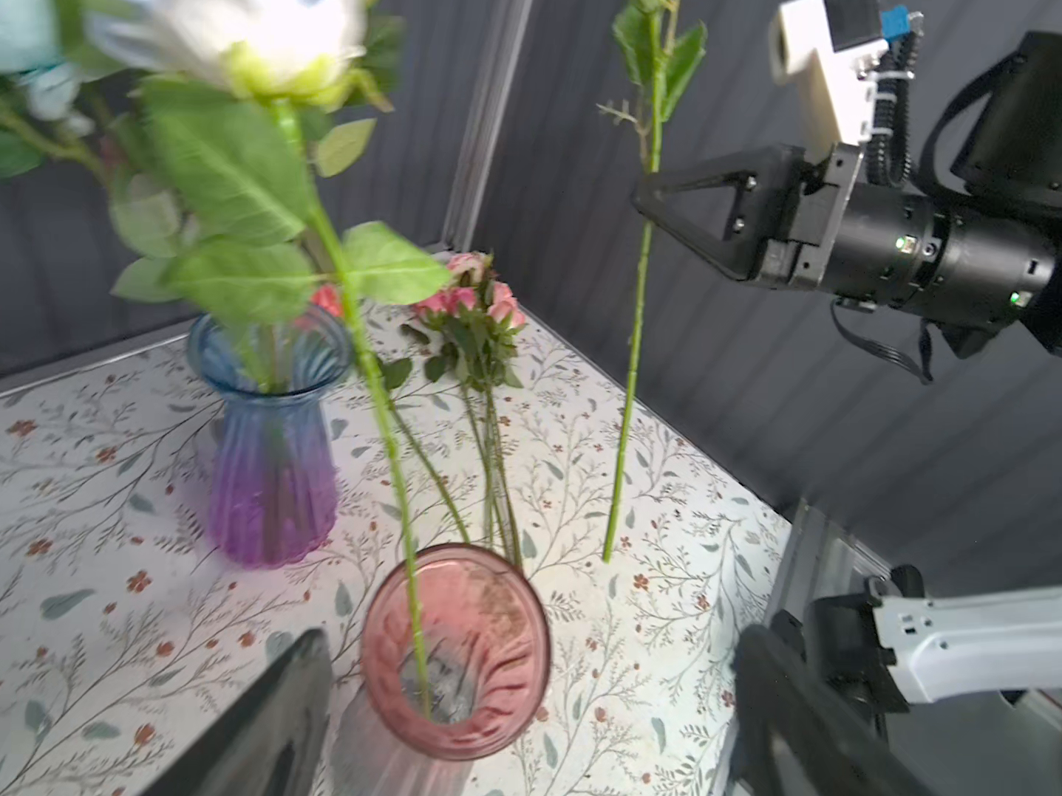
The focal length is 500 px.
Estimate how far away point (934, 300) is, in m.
0.257
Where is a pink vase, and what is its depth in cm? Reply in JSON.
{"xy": [480, 676], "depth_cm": 29.5}
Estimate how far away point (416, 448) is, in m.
0.583
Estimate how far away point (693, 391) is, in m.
0.797
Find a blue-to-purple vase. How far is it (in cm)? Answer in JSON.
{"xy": [273, 512], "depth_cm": 39.7}
